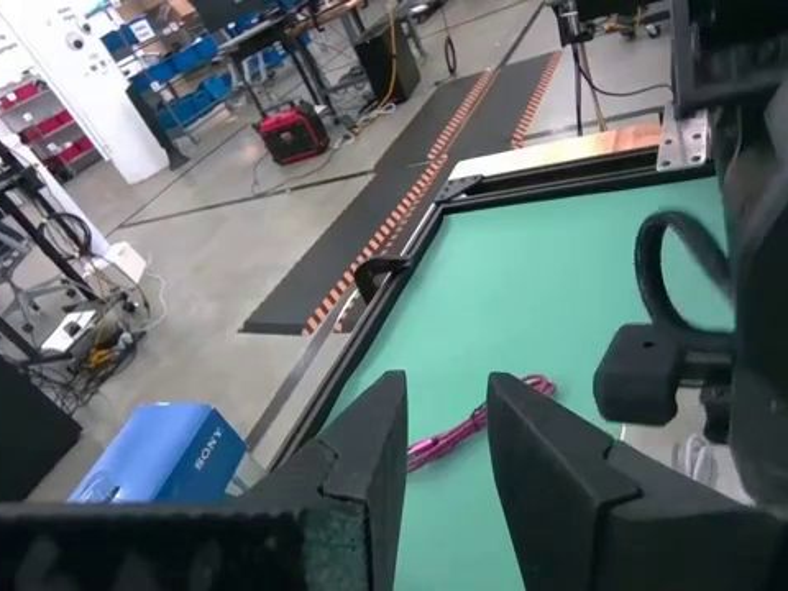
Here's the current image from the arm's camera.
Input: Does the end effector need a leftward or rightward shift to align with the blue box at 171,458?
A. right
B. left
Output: B. left
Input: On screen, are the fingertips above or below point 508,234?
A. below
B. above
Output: A. below
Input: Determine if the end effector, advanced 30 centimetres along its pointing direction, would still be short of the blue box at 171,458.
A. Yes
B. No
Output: B. No
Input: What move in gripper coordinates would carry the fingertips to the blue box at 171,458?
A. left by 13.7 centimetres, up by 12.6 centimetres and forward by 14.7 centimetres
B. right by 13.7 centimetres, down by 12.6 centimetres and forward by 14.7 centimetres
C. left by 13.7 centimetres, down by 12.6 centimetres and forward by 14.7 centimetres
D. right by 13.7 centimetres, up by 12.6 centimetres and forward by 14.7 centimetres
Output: C. left by 13.7 centimetres, down by 12.6 centimetres and forward by 14.7 centimetres
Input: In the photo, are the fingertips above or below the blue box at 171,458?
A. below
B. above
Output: B. above
